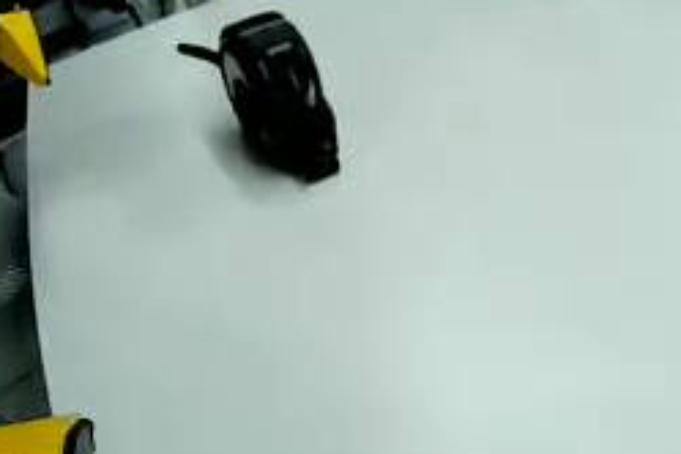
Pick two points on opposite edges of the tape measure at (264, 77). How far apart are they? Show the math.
Real span: about 11.2 cm
Endpoints: (228, 26), (333, 173)
Span in pixels = sqrt((333 - 228)^2 + (173 - 26)^2) = 181 px
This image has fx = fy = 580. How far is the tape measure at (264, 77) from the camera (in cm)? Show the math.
Depth = focal length * real span / span in pixels = 580 * 11.2 / 181 = 35.9 cm
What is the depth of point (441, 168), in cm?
34.4
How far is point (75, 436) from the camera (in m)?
0.09
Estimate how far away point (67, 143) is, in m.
0.41
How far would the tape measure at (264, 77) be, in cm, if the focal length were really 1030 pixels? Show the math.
Depth = focal length * real span / span in pixels = 1030 * 11.2 / 181 = 63.7 cm
